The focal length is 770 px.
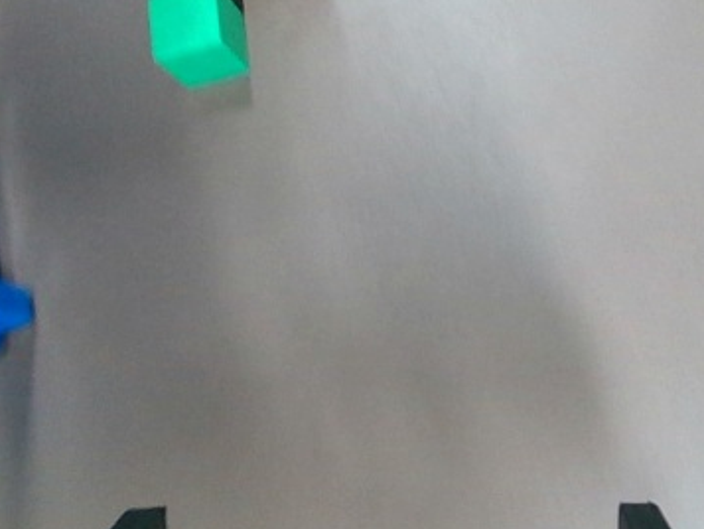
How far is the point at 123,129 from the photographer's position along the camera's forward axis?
0.410 meters

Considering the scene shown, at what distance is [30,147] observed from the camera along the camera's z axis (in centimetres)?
42.5

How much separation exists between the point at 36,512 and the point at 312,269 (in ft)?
0.555

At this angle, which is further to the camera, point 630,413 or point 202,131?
point 202,131

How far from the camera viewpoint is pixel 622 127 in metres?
0.332

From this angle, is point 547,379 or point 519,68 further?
point 519,68

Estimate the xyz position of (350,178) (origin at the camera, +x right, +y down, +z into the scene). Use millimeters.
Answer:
(0, -41, 366)

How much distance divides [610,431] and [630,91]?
0.498 ft

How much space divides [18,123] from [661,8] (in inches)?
13.33

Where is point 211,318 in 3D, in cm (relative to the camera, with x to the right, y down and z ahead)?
(-6.5, 2.5, 37.0)

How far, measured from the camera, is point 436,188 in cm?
35.2

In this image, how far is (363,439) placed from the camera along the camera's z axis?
13.19 inches

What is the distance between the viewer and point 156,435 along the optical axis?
1.196 ft

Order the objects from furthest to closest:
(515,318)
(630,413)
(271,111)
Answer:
1. (271,111)
2. (515,318)
3. (630,413)

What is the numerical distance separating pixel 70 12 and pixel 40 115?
0.062 meters

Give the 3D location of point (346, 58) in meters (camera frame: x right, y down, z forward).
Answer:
(-0.002, -0.103, 0.382)

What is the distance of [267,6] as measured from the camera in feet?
1.321

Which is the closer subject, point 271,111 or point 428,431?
point 428,431

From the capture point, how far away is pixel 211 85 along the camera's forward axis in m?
0.401

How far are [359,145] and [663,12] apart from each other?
0.512ft

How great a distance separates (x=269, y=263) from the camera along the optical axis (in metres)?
0.368

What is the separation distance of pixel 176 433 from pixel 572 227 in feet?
0.663

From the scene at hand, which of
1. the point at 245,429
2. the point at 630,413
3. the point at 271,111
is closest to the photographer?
the point at 630,413
